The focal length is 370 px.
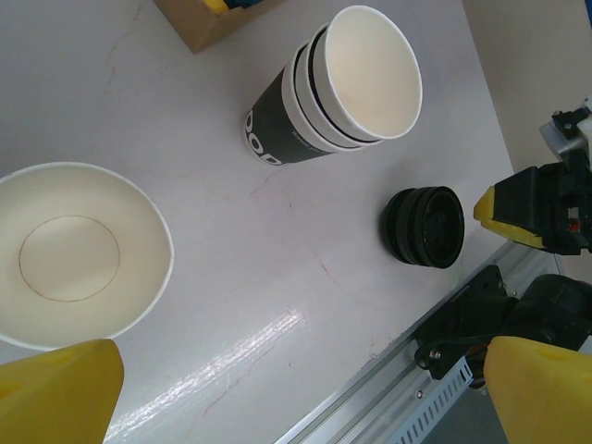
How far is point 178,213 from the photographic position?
303mm

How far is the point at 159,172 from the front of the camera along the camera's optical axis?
0.978 feet

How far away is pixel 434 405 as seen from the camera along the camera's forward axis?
0.450 m

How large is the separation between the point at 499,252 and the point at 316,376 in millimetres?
374

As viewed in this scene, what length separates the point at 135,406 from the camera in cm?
27.2

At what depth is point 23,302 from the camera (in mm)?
242

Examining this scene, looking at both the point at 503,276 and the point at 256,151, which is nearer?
the point at 256,151

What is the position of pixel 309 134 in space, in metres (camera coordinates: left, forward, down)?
(-0.009, 0.256, -0.061)

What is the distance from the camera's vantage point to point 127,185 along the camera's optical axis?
0.185 metres

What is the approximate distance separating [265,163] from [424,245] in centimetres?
18.8

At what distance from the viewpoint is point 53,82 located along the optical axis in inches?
10.37

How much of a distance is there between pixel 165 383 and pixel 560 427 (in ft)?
0.917

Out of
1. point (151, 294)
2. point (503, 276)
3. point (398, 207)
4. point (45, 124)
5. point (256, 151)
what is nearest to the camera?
point (151, 294)

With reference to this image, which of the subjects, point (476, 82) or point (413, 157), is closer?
point (413, 157)

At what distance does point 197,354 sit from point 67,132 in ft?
0.653

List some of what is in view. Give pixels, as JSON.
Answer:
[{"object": "striped cup", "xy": [342, 88]}]

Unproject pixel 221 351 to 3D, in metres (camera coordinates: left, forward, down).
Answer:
(0.064, 0.311, 0.111)

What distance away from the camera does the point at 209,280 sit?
31.2 centimetres
